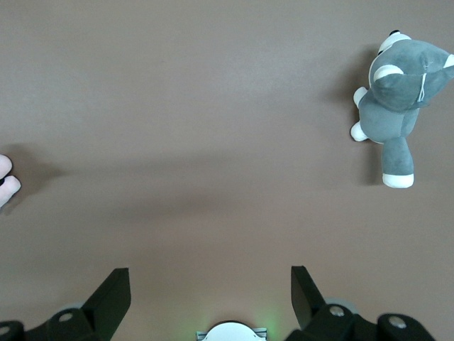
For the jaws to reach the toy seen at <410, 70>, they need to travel 11.6 inches to the right, 7.3 inches up and 10.9 inches forward.
